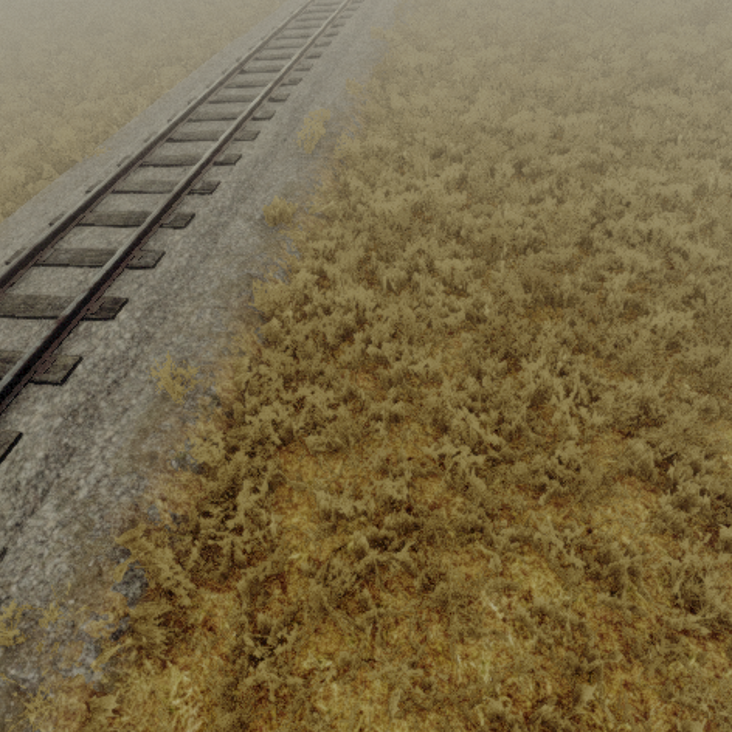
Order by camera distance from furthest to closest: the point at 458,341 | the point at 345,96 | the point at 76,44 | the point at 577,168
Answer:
the point at 76,44 → the point at 345,96 → the point at 577,168 → the point at 458,341

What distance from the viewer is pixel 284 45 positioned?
567 inches

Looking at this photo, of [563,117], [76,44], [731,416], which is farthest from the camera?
[76,44]

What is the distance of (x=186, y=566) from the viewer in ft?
15.0

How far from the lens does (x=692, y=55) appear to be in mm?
12024

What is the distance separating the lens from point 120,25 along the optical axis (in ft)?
63.3

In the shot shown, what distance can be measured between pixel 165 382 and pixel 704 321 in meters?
6.57

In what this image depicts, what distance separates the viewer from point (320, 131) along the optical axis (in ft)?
30.4

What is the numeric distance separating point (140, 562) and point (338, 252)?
16.3 feet

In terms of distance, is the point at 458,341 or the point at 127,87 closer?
the point at 458,341

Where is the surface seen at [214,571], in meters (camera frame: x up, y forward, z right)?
(-1.84, 4.68, -1.36)

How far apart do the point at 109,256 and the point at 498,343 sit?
5.82m

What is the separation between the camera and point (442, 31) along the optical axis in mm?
14709

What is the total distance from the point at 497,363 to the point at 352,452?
199cm

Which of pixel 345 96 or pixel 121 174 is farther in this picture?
pixel 345 96

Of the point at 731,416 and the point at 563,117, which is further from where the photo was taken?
the point at 563,117

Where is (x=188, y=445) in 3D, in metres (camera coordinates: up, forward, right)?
(-0.83, 5.44, -1.90)

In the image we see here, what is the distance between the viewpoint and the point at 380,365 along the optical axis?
645 centimetres

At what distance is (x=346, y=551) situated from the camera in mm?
4913

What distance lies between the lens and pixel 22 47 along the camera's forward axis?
60.1 feet

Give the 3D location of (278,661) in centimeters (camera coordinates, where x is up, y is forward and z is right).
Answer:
(-227, 405, -67)

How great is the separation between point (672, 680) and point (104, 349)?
654cm

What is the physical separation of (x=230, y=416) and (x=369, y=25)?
15.7 metres
